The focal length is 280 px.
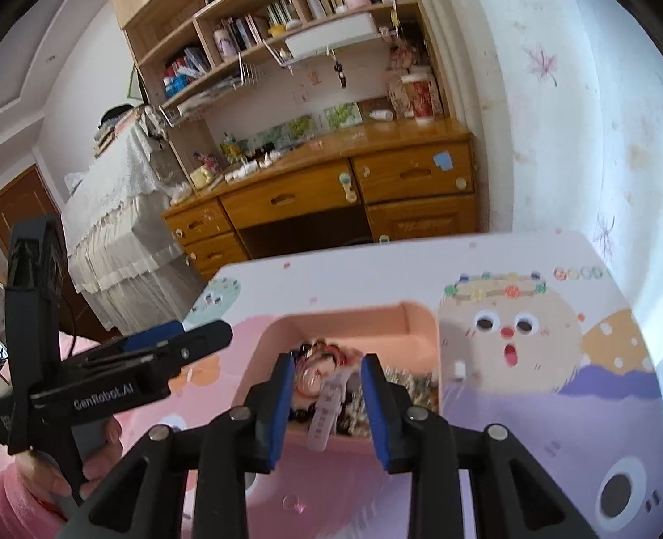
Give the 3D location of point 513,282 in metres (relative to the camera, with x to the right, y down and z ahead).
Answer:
(0.217, 0.011, 0.274)

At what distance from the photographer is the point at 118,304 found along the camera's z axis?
1341 millimetres

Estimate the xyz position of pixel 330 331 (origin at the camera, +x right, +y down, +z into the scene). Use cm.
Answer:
(-0.1, 6.6, 28.8)

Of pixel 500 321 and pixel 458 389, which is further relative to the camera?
pixel 500 321

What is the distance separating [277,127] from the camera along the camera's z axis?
1204mm

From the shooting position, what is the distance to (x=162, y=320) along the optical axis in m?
1.41

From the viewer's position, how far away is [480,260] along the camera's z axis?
1.056 feet

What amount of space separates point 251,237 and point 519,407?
1.03 m

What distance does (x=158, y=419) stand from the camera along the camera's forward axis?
269 mm

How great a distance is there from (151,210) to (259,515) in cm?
128.5

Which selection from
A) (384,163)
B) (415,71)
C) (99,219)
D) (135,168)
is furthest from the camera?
(99,219)

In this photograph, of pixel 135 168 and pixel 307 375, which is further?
pixel 135 168

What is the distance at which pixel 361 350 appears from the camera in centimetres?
27.4

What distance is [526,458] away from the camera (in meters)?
0.05

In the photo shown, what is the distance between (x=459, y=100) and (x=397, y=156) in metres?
0.29

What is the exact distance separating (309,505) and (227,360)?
0.21 metres

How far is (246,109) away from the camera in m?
1.16

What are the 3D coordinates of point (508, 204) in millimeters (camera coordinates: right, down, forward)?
(378, -145, 486)

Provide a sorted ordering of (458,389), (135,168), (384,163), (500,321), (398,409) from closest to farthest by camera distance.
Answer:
(398,409), (458,389), (500,321), (384,163), (135,168)

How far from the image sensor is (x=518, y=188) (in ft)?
1.20

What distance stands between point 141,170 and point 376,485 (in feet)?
4.62

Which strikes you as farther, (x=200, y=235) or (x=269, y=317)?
(x=200, y=235)

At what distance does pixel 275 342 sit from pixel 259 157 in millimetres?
1032
